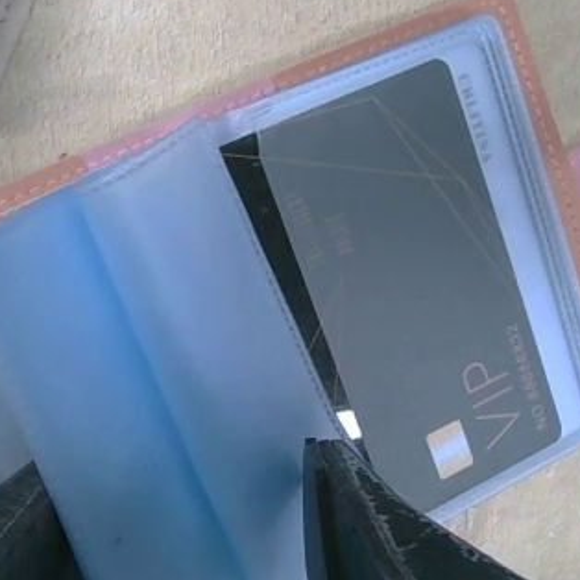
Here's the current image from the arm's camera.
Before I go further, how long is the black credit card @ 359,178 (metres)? 0.09 metres
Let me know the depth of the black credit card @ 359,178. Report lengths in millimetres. 153 millimetres
